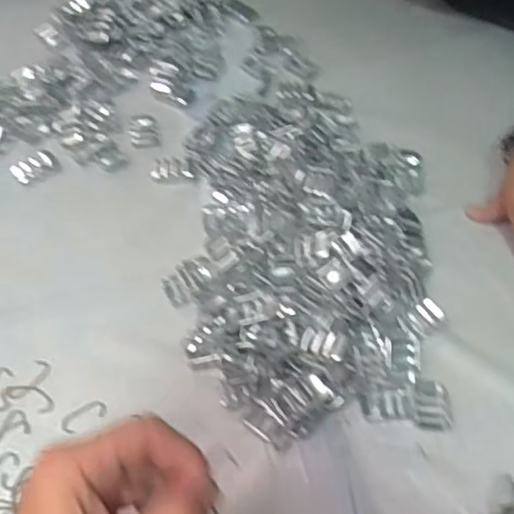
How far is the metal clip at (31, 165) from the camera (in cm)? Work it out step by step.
Edges: (14, 178), (55, 157)
Real span ≈ 4.3 cm
Span in the image = sqrt((55 - 14)^2 + (178 - 157)^2) = 46 px
Focal length ≈ 640 px
Depth = focal length * real span / span in the image = 640 * 4.3 / 46 = 59.8 cm
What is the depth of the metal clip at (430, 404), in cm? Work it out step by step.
Edges: (432, 380), (432, 430)
Real span ≈ 3.7 cm
Span in the image = 430 - 380 = 50 px
Depth = focal length * real span / span in the image = 640 * 3.7 / 50 = 47.4 cm
